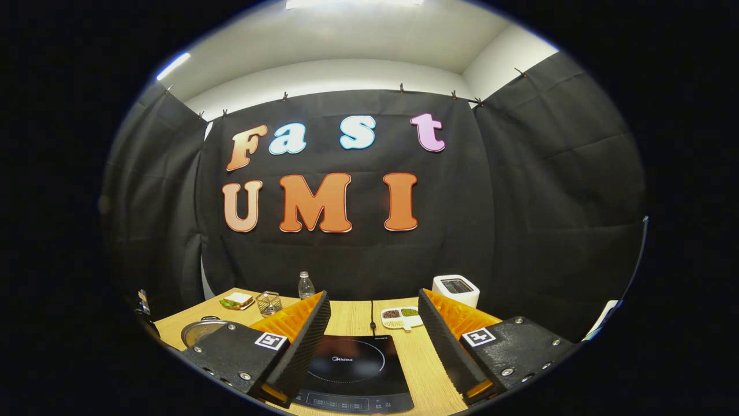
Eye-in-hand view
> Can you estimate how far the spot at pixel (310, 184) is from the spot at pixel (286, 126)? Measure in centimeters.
Roughly 44.1 centimeters.
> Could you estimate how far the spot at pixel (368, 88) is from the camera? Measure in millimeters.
The camera is 977 millimeters from the spot at pixel (368, 88).
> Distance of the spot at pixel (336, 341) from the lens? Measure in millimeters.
Estimated at 370 millimeters.
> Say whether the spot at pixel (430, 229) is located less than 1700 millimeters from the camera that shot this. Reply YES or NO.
YES.
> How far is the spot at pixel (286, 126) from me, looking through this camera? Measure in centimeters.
That's 85.9 centimeters.
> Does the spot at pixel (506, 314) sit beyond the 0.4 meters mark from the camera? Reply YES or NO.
YES.
